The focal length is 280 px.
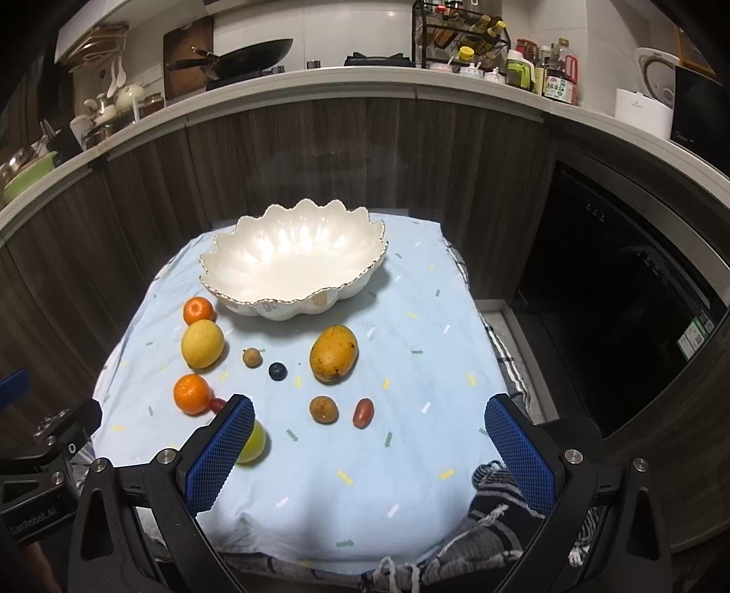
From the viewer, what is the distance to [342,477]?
0.222m

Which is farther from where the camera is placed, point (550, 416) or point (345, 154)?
point (550, 416)

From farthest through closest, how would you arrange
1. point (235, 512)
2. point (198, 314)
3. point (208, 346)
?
1. point (198, 314)
2. point (208, 346)
3. point (235, 512)

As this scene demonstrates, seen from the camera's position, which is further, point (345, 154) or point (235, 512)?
point (345, 154)

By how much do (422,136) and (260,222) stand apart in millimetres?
442

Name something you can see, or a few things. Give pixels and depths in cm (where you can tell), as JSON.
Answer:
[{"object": "white scalloped bowl", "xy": [292, 255], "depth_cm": 47.8}, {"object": "lemon", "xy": [203, 342], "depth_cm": 28.7}, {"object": "striped grey fabric", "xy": [497, 507], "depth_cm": 16.1}, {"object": "mango", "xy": [332, 352], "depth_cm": 29.1}, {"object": "green apple", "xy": [253, 442]}, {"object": "blueberry", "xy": [277, 371], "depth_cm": 29.9}]

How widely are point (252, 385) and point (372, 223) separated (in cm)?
30.4

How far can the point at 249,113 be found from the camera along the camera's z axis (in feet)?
1.675

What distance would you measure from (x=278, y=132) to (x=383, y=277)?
477mm

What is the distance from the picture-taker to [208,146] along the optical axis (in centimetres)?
55.0

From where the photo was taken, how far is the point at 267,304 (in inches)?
11.73

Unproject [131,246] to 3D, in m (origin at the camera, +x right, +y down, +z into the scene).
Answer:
(-0.850, -0.245, 0.718)

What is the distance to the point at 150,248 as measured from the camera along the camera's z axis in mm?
741

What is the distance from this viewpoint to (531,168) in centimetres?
62.2

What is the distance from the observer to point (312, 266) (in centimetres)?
45.4

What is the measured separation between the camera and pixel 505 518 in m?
0.146

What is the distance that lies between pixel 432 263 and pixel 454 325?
13.8 centimetres

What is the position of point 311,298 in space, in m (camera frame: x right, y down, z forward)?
(-0.064, -0.018, 0.307)
